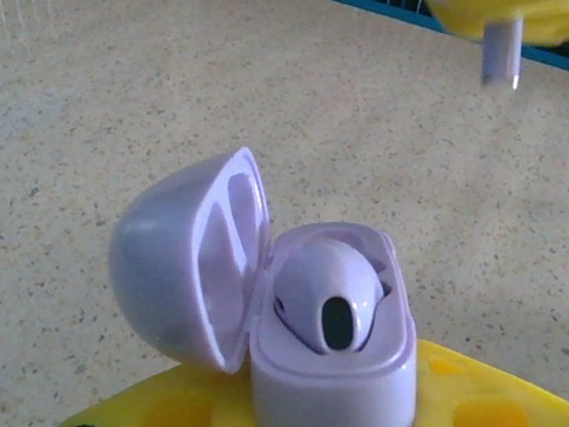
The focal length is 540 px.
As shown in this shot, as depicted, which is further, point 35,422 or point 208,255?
point 35,422

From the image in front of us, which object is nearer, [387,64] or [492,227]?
[492,227]

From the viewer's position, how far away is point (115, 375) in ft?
0.694

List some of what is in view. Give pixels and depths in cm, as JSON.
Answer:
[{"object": "lilac charging case", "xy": [332, 398], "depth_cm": 5.7}]

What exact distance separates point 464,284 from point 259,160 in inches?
5.49

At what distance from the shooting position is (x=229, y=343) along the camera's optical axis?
65 mm

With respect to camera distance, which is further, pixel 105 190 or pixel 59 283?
pixel 105 190

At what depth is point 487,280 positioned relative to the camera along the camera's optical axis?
262 millimetres

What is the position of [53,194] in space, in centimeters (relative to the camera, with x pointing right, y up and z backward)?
(-11.9, 1.0, -28.7)

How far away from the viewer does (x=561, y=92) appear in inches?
17.20

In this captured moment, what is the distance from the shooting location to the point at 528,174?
33.6 cm

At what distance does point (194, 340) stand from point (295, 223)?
226 millimetres

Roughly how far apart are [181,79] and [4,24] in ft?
0.553

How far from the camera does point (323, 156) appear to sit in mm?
335

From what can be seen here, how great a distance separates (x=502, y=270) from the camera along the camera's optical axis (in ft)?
0.879

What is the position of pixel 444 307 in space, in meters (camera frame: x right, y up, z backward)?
(0.074, -0.044, -0.247)

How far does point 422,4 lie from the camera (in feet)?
1.884

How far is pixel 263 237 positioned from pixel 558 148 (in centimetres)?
34.1
